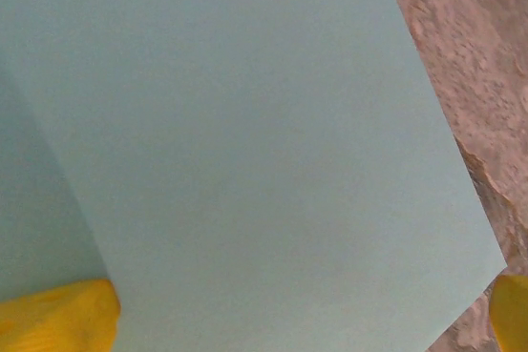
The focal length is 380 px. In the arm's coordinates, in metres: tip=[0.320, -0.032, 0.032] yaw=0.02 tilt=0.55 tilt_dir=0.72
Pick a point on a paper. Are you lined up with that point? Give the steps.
Paper: at (225, 86)
Where the gripper would land: (267, 265)
Offset right in the picture ≈ -0.011 m
Offset up in the picture ≈ 0.054 m
Picture right, in the arm's axes = (cos(yaw), sin(yaw)) = (cos(0.02), sin(0.02)) = (1.000, 0.020)
Picture up, in the arm's axes = (-sin(yaw), cos(yaw)) = (-0.020, 1.000)
Move = offset right × picture right + offset up × picture up = -0.011 × (1.000, 0.020) + 0.054 × (-0.020, 1.000) = (-0.012, 0.054) m
Target = tip + move = (0.320, -0.032) + (-0.012, 0.054) = (0.308, 0.022) m
Length of the move = √((-0.012)² + 0.054²) = 0.055 m
Lined up (within 0.02 m)? 0.055 ≥ 0.02, so no
